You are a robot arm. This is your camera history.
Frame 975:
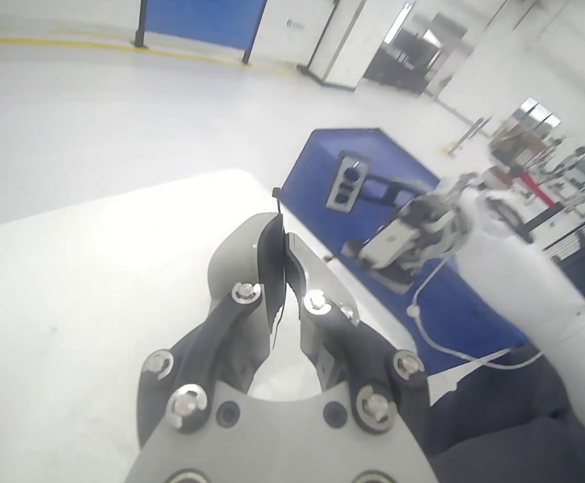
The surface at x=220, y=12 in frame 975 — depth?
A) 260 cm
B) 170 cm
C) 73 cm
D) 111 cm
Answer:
A
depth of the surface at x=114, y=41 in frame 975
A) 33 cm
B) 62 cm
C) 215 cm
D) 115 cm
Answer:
C
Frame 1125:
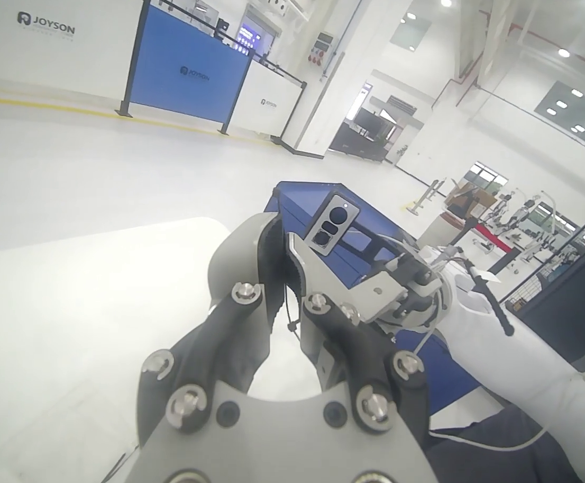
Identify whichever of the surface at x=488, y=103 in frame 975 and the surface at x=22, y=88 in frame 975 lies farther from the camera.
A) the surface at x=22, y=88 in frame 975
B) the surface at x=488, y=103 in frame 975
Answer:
B
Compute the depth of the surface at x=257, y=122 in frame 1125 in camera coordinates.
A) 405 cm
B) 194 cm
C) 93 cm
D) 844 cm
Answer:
A
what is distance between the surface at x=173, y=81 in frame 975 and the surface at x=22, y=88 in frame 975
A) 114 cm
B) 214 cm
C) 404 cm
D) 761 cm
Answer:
A
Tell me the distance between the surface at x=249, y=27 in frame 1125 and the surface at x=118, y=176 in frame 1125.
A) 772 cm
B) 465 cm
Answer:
B
